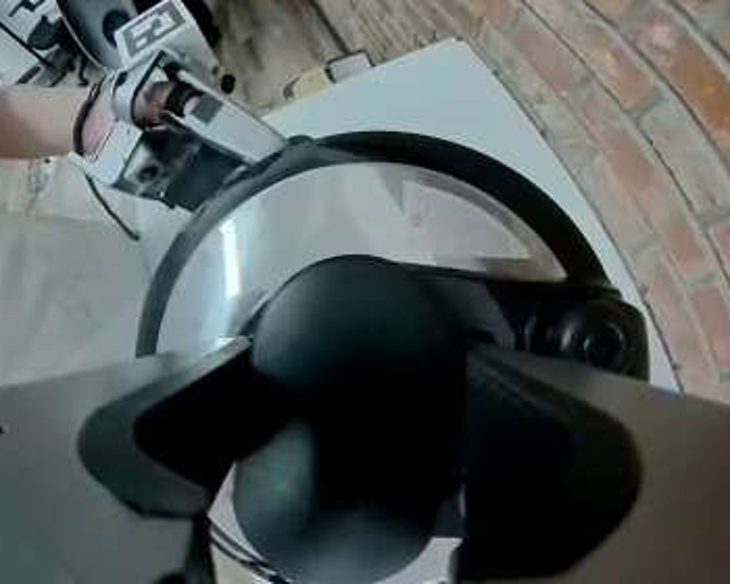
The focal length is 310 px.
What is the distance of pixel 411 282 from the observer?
10.3 cm

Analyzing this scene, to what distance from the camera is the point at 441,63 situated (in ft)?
1.228

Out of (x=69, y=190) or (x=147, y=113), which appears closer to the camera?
(x=147, y=113)

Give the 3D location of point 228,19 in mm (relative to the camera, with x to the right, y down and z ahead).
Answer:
(-826, -1541, 1293)

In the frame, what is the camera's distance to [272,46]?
1.235 metres

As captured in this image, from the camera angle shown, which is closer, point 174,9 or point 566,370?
point 566,370

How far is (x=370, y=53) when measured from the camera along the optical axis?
84.1cm

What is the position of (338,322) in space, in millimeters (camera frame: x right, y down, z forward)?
(-8, 10, 101)

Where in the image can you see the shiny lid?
(293, 242)

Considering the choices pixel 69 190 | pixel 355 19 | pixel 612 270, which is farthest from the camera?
pixel 69 190

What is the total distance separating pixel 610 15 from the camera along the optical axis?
163mm

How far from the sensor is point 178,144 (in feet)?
0.661

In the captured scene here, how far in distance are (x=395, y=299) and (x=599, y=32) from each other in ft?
1.041

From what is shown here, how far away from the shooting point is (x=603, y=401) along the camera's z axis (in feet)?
0.218

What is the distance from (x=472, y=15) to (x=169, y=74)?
1.357 ft

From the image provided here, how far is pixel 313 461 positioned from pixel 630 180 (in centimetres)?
37.0

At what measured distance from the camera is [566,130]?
0.309 m

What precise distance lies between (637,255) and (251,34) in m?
1.896
